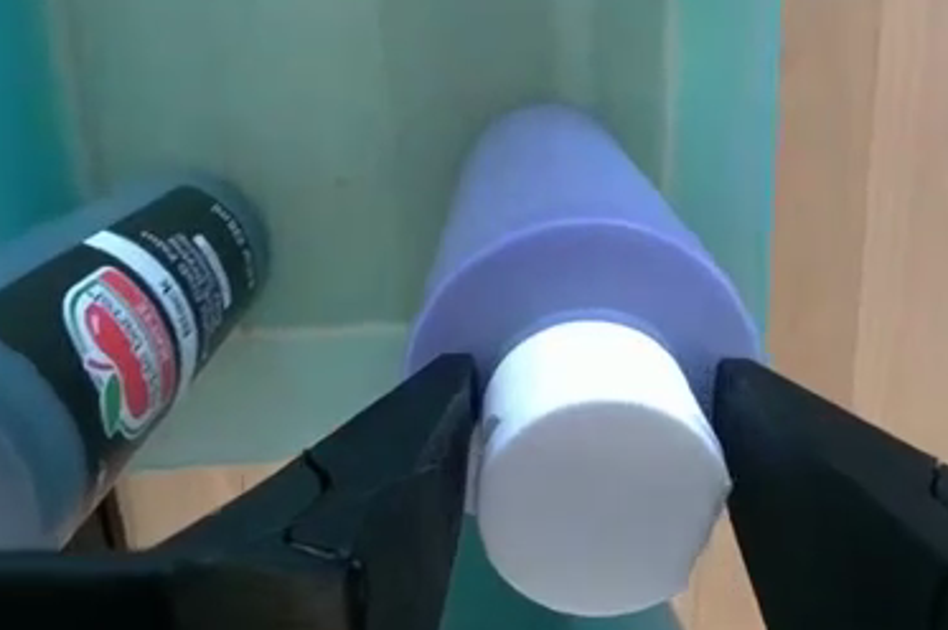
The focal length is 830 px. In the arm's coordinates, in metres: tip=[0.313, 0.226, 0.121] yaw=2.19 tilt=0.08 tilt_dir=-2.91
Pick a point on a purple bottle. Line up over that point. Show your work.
Purple bottle: at (583, 295)
Where the gripper would land: (589, 392)
Gap right in the image ≈ -0.001 m
Gap up in the image ≈ 0.014 m
Image right, in the arm's axes = (cos(yaw), sin(yaw)) = (cos(2.19), sin(2.19)) = (-0.580, 0.814)
Image up, in the arm's axes = (-sin(yaw), cos(yaw)) = (-0.814, -0.580)
Move = gap right * image right + gap up * image up = -0.001 * (-0.580, 0.814) + 0.014 * (-0.814, -0.580) = (-0.011, -0.009) m
Goal = tip + move = (0.313, 0.226) + (-0.011, -0.009) = (0.302, 0.217) m
Length of the move = sqrt((-0.011)^2 + (-0.009)^2) = 0.014 m
Lined up already (within 0.02 m)? 0.014 < 0.02, so yes
